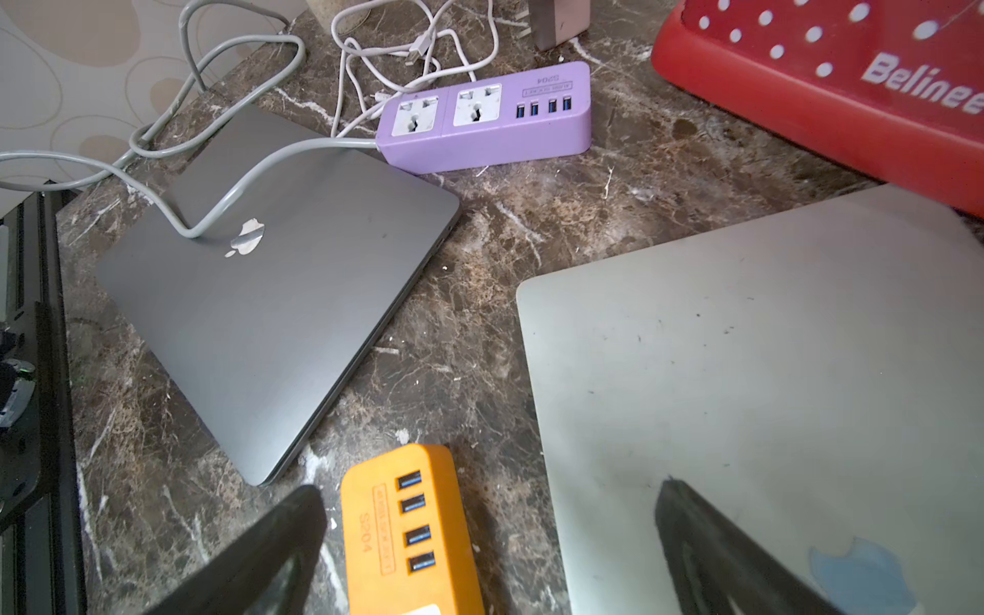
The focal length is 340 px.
* **the purple power strip at (428,139) major axis length:** 0.16 meters
* **the silver laptop at (261,325) depth:** 0.24 meters
* **the purple power strip at (428,139)/the orange power strip at (408,543) farther from lens:** the purple power strip
